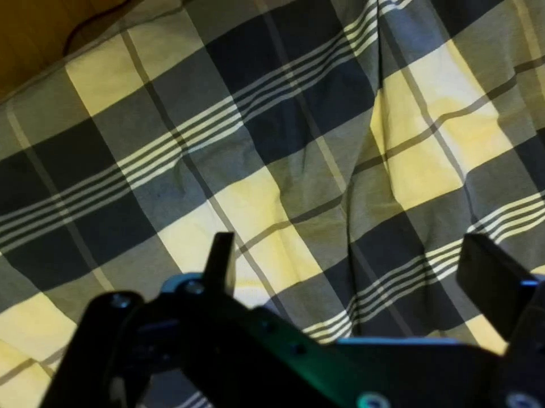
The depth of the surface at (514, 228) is 0.510 m.
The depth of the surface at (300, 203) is 0.501 m.
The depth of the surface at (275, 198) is 0.510 m.
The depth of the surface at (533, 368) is 0.079 m.
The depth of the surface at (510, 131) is 0.486 m.
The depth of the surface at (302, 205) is 0.503 m.
